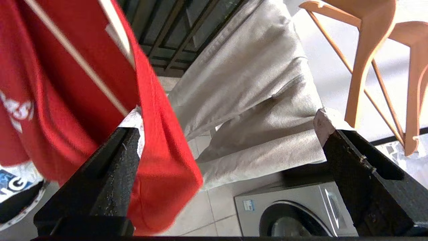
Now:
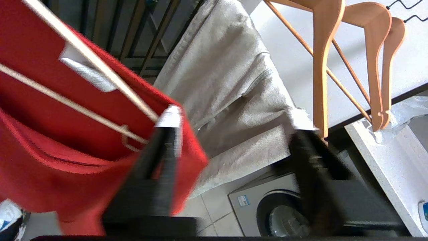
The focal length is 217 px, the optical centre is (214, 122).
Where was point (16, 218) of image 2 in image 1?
[38, 181]
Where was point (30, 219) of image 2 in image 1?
[49, 184]
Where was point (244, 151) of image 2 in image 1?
[266, 152]
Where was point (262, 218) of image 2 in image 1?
[265, 226]
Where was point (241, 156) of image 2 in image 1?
[262, 156]
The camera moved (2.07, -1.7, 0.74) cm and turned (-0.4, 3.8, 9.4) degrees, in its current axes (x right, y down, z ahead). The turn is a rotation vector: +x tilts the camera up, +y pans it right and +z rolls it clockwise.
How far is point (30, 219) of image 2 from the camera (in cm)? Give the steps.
Match in image 1: (49, 184)
Lens distortion: small
Without the rotation = (49, 184) rotated by (0.4, -3.8, -9.4) degrees = (39, 214)
Parallax in x = 39 − 30 = 9 px, too small to triangulate
Depth ≈ 75.0 cm
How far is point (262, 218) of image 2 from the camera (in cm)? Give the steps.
Match in image 1: (265, 226)
Lens distortion: small
Without the rotation = (265, 226) rotated by (0.4, -3.8, -9.4) degrees = (266, 214)
Parallax in x = 266 − 262 = 4 px, too small to triangulate
Depth ≈ 116.5 cm
